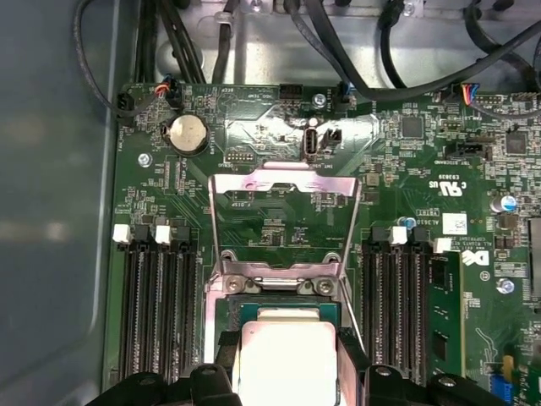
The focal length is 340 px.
green motherboard pixel: [406, 169]
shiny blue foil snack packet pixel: not found
the small white sticker at [454, 222] physical width: 1.3 cm
